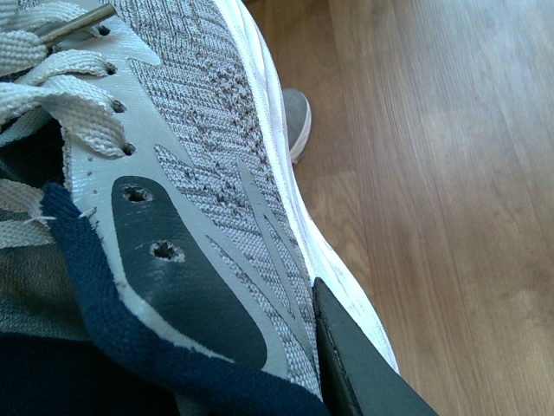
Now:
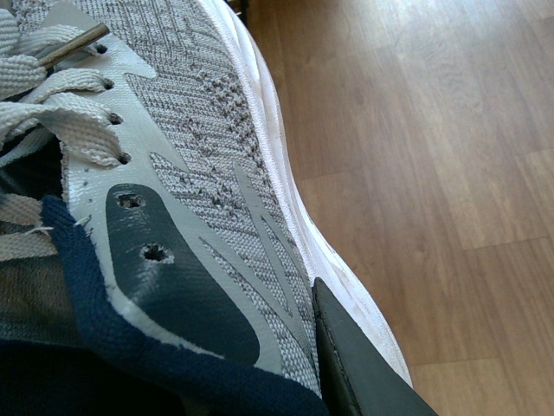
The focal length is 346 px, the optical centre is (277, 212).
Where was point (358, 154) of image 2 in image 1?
[382, 138]
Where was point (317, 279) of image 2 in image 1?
on the gripper
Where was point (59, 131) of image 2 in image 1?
moved
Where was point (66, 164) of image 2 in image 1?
moved
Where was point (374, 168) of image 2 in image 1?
[399, 154]
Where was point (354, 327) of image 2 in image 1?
on the gripper
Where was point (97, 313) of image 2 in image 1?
on the gripper
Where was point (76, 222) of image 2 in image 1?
moved
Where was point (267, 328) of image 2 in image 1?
moved
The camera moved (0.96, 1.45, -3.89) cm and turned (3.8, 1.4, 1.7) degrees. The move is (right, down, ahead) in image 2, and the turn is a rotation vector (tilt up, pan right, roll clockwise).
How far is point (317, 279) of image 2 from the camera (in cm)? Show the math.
Same point in image 1: it moves with the camera, so can't triangulate
Depth by eye ≈ 9.7 cm
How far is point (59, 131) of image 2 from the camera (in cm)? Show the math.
Same point in image 1: it moved, so can't triangulate
Depth by eye ≈ 7.2 cm
